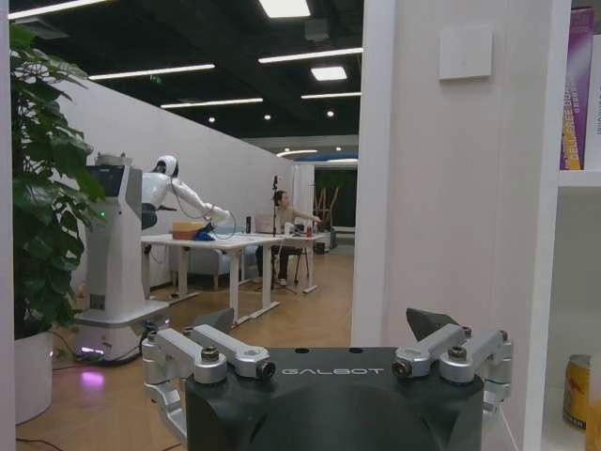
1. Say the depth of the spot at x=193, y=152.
Approx. 5.03 m
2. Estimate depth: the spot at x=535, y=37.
Approx. 0.47 m
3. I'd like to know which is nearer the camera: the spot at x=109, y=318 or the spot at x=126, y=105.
The spot at x=109, y=318
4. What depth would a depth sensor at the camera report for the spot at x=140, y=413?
Approx. 1.84 m
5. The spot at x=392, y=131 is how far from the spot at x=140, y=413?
Approx. 1.86 m
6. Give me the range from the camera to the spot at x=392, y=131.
Approx. 0.72 m
